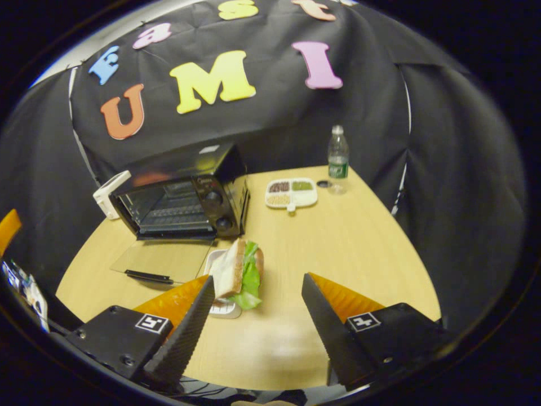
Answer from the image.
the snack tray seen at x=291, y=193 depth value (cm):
54.9
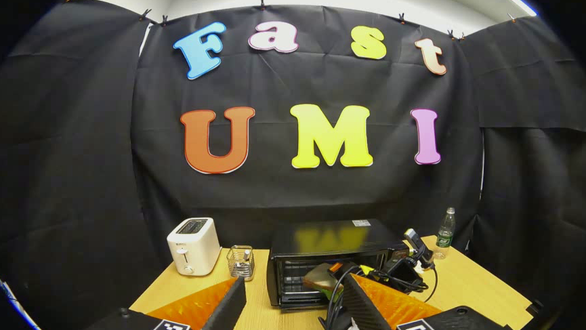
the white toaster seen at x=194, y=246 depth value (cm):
51.4
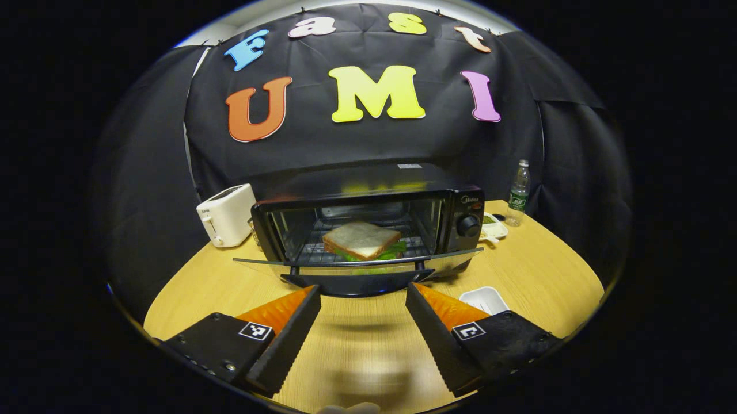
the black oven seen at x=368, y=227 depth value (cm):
32.6
